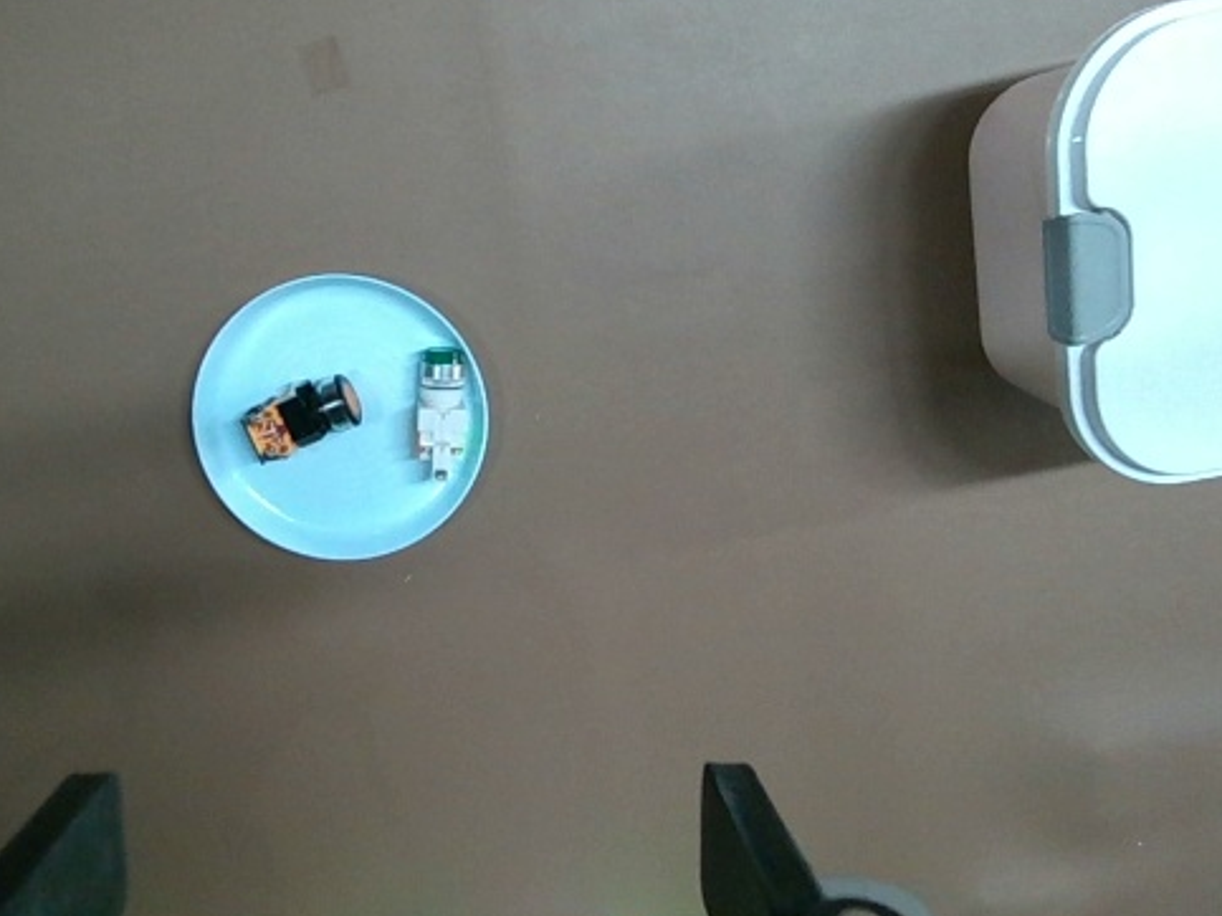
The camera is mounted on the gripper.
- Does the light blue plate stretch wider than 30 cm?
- no
